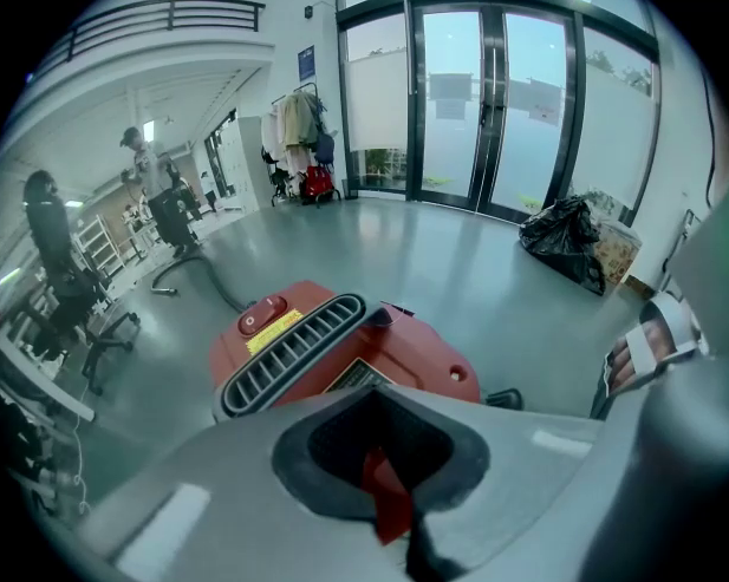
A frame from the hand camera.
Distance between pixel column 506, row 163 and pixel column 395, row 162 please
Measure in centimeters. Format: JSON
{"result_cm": 122.2}
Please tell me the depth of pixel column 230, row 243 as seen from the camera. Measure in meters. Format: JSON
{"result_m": 1.493}
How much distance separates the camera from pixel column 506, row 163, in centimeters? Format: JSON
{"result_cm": 119.0}
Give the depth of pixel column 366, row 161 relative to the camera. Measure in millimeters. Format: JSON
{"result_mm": 2035}
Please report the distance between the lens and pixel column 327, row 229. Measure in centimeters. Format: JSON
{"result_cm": 144.5}
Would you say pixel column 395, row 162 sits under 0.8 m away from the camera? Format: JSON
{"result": false}
